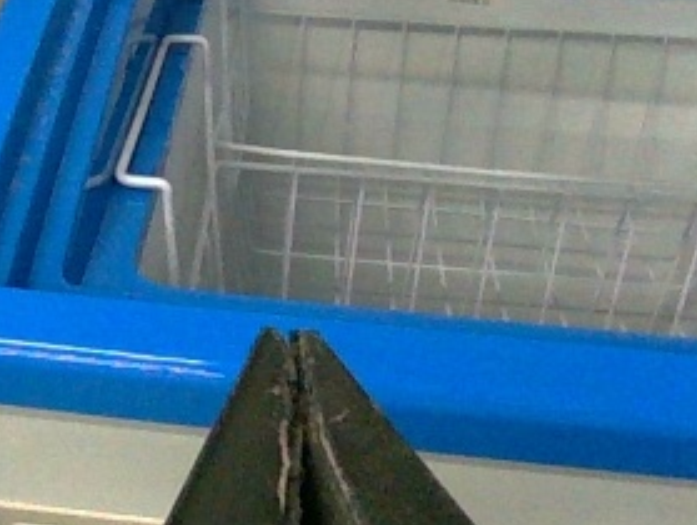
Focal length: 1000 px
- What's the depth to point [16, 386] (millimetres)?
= 281
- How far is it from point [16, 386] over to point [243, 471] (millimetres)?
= 222
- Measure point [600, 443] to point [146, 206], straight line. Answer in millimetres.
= 184
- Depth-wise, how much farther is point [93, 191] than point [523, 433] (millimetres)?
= 86
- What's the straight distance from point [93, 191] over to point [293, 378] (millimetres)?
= 299
